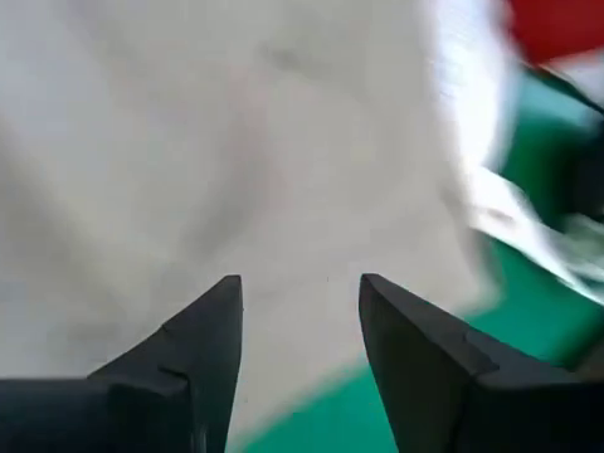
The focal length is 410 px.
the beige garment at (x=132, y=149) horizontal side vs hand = left
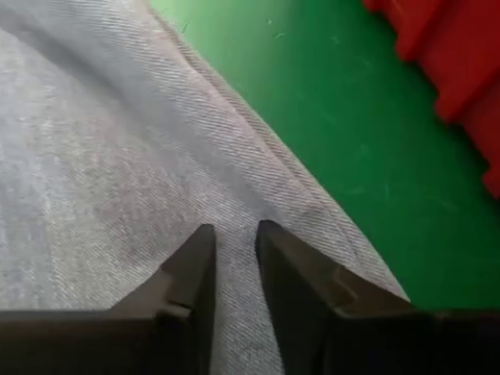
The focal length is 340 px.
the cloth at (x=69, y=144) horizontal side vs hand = left
